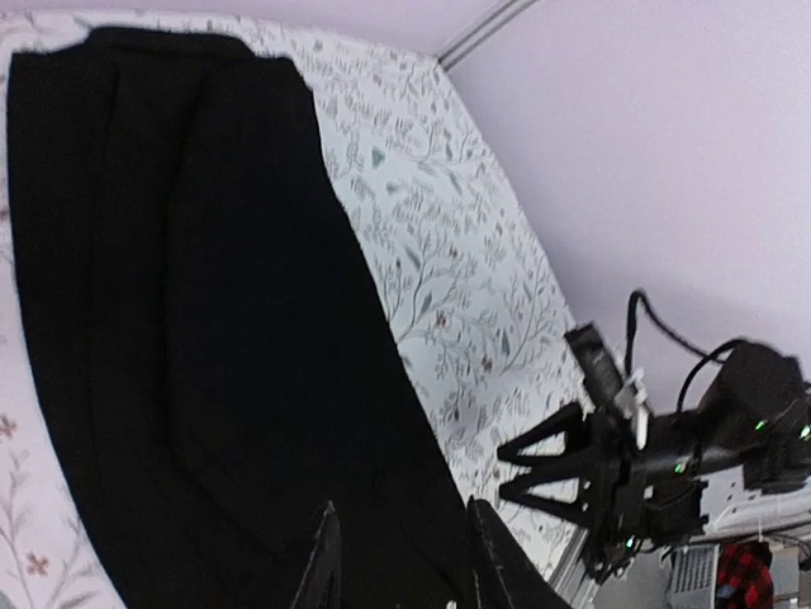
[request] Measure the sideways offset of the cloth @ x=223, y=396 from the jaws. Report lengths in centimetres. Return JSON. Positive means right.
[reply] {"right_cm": -11.0}
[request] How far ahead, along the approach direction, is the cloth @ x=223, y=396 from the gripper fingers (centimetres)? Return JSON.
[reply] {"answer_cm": 13.4}
